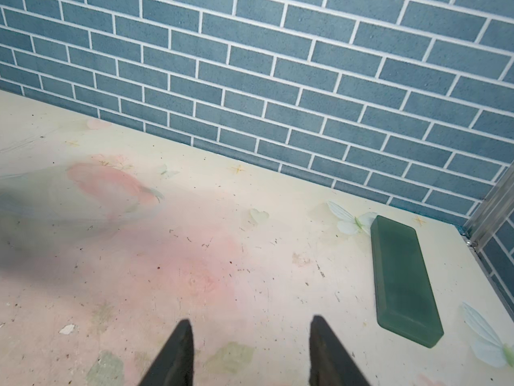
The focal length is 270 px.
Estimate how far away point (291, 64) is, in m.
0.517
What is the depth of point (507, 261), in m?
0.510
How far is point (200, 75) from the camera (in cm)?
57.2
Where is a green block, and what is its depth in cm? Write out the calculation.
Position in the image: (402, 282)
Endpoints: (380, 216), (414, 342)
Apparent size = sqrt((414 - 380)^2 + (342 - 216)^2) = 131 px
Real size: about 19.5 cm
Distance = focal length * real size / apparent size = 270 * 19.5 / 131 = 40.2 cm
